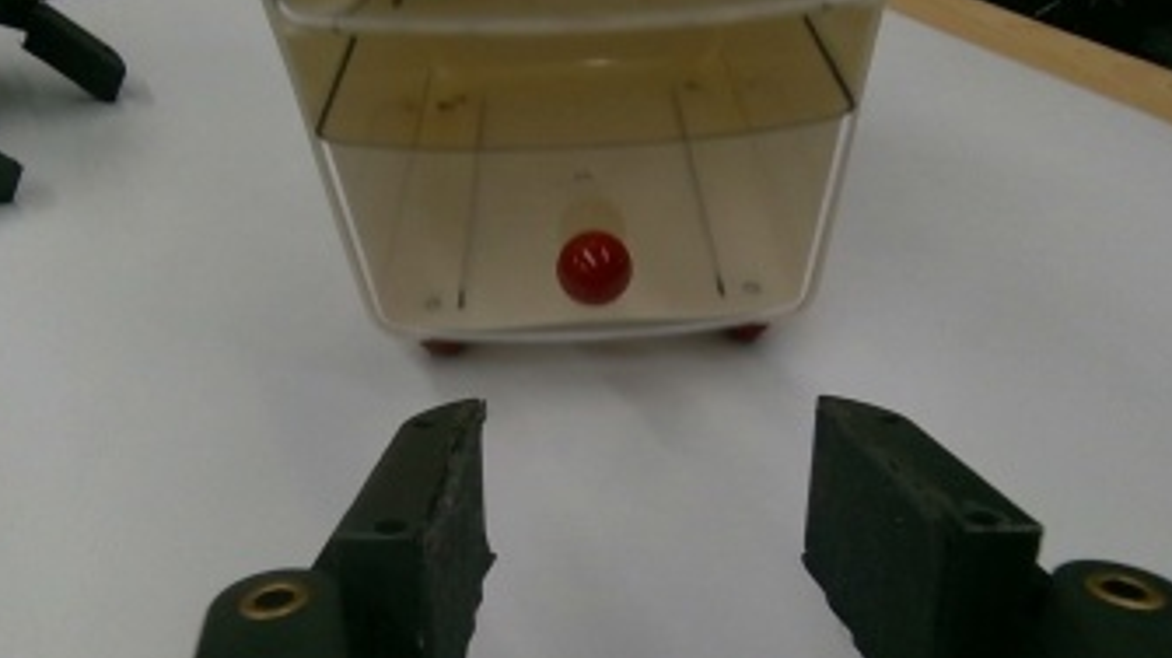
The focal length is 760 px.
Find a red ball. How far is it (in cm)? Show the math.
Position in the image: (592, 257)
Edges: (558, 267), (631, 267)
Size in pixels = 631 - 558 = 73 px
Real size ~ 1.7 cm
Depth = focal length * real size / size in pixels = 760 * 1.7 / 73 = 17.7 cm
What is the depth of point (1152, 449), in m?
0.203
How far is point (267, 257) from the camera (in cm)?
27.2
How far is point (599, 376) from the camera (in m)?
0.228
